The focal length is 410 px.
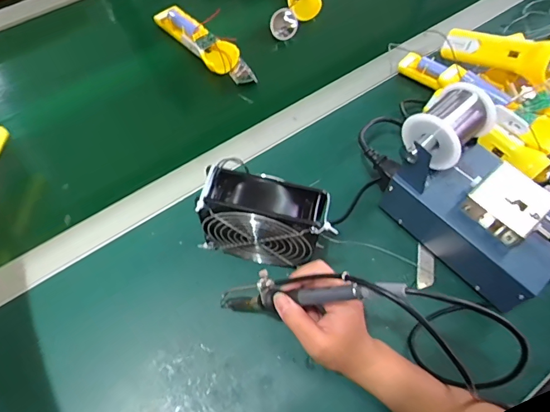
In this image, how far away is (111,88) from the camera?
1.11m

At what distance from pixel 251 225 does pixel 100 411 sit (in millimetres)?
232

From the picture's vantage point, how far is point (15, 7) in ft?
2.30

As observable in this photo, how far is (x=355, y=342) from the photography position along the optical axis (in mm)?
358

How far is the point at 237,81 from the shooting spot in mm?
598

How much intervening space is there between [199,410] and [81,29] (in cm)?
99.9

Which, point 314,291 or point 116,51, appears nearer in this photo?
point 314,291

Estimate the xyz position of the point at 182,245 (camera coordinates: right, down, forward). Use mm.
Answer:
(-109, 46, 482)

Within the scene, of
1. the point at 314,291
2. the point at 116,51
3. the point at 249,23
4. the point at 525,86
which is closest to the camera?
the point at 314,291

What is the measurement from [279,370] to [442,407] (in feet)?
0.51

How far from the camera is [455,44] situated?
0.61 m

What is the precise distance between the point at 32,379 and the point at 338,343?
315mm

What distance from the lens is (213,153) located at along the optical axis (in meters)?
0.56

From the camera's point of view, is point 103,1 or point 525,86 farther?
point 103,1

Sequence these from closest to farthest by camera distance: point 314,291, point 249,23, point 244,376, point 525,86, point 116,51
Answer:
point 314,291 → point 244,376 → point 525,86 → point 249,23 → point 116,51

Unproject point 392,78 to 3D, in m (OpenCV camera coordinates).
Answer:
(0.174, -0.189, 0.609)

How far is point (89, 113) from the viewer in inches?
46.06

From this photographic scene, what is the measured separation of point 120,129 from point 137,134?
4.9 centimetres

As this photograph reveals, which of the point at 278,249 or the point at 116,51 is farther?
the point at 116,51

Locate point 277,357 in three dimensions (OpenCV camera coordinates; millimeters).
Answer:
(2, 157, 425)

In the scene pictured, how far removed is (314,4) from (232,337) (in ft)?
1.75

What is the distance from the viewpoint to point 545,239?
40.8 centimetres

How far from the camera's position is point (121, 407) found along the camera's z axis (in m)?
0.40
